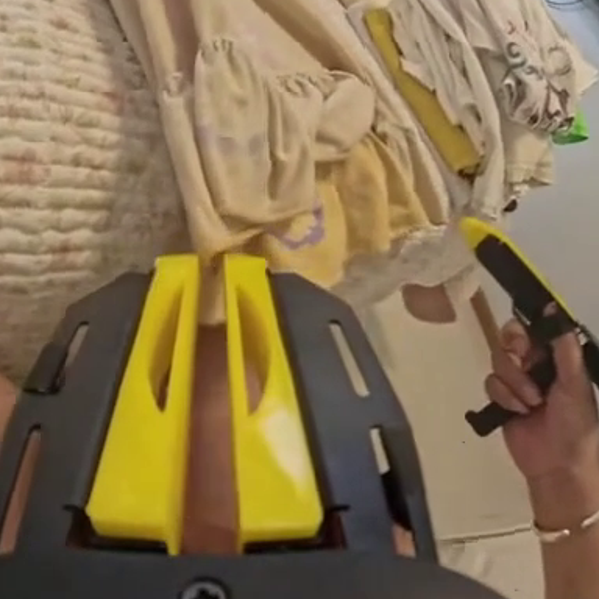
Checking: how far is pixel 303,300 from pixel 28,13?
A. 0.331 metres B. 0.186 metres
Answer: B. 0.186 metres
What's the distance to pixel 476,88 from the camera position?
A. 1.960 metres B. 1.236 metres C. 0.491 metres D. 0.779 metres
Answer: C. 0.491 metres
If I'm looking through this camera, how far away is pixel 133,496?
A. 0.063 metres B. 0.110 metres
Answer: A. 0.063 metres
